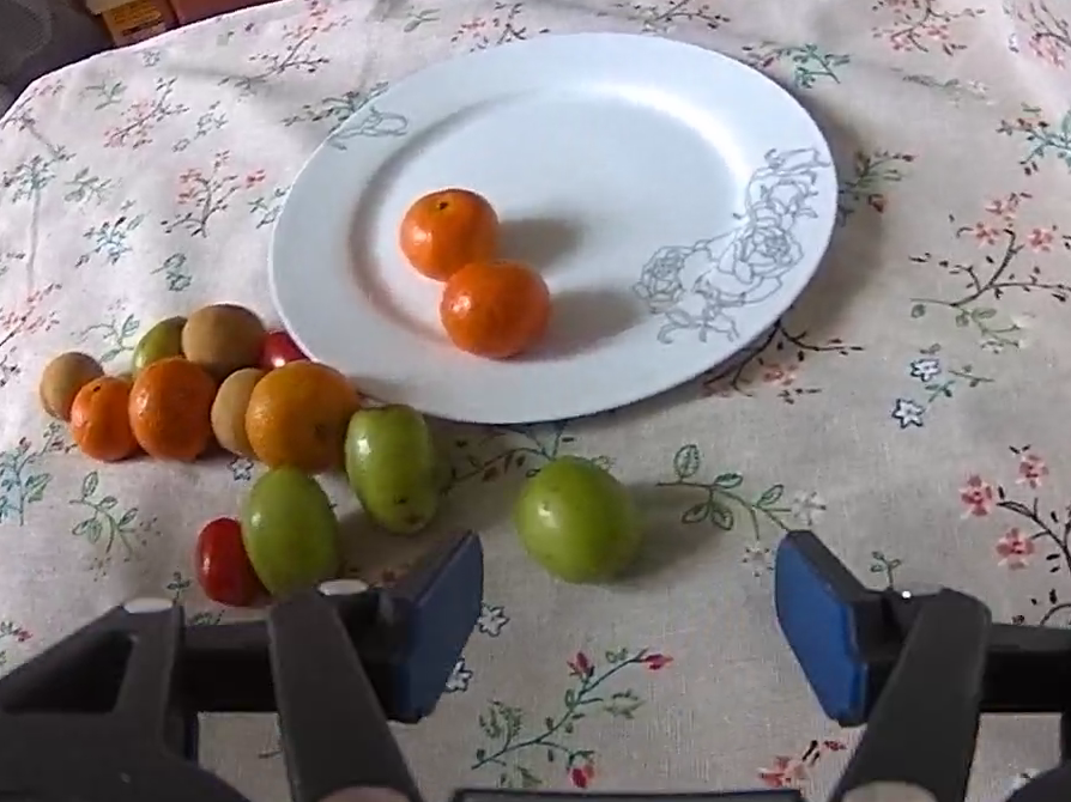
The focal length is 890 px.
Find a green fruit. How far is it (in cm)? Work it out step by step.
Position in the image: (574, 518)
Edges: (528, 480), (628, 563)
Apparent size = √((628 − 528)² + (563 − 480)²) = 130 px
Real size ≈ 3.3 cm
Depth = focal length × real size ÷ apparent size = 890 × 3.3 ÷ 130 = 22.6 cm
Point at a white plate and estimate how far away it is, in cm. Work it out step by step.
Position in the image: (647, 172)
Edges: (275, 296), (830, 160)
Apparent size = √((830 − 275)² + (296 − 160)²) = 571 px
Real size ≈ 20.0 cm
Depth = focal length × real size ÷ apparent size = 890 × 20.0 ÷ 571 = 31.2 cm
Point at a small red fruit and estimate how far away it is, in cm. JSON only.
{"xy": [228, 578], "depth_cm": 22.6}
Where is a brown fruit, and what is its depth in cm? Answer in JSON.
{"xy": [221, 335], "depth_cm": 27.7}
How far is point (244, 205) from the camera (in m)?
0.354
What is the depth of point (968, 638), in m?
0.081
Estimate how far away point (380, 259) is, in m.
0.310
